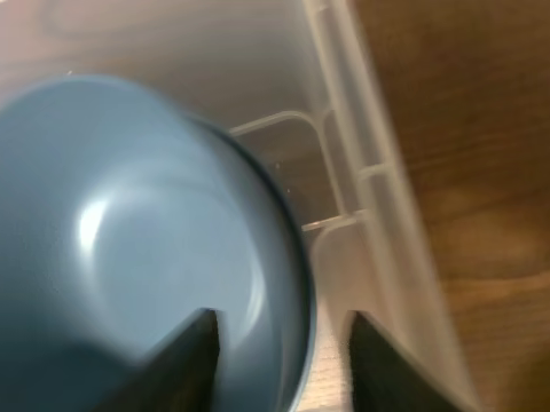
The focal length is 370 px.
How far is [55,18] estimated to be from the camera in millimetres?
268

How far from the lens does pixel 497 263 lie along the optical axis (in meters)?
0.19

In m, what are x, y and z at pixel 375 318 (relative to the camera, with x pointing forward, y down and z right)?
(0.199, 0.061, 0.054)

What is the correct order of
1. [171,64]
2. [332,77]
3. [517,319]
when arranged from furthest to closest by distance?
[171,64]
[332,77]
[517,319]

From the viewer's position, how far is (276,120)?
22.1 centimetres

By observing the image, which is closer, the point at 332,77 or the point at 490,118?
the point at 490,118

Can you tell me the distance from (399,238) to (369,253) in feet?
0.06

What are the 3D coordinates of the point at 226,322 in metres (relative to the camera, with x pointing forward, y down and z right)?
(0.187, 0.058, -0.024)

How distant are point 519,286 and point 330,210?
0.10m

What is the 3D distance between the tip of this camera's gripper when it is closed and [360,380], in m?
0.03

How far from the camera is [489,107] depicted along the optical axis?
0.636 feet

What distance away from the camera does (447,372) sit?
188mm

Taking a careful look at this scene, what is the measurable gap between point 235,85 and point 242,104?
0.53 inches

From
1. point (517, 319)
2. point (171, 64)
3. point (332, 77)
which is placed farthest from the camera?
point (171, 64)

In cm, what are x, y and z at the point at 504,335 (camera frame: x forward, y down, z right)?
(18.3, 6.5, 11.5)

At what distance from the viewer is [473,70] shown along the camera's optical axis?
0.648ft

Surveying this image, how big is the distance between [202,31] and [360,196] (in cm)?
14.6

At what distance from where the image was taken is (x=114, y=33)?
0.25m

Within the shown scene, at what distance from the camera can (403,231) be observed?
0.652 feet

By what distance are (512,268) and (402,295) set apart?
0.06 m

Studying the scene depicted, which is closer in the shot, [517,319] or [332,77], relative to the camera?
[517,319]

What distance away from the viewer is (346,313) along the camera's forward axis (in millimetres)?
202

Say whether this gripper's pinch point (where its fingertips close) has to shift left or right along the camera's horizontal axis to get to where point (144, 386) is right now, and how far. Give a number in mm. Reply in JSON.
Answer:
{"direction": "left", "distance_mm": 21}

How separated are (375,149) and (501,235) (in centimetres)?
7.8

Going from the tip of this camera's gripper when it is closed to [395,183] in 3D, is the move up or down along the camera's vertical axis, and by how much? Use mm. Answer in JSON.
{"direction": "up", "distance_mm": 47}

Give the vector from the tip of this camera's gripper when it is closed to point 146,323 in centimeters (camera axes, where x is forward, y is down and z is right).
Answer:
(10.2, 2.8, -6.9)

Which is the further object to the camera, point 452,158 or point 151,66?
point 151,66
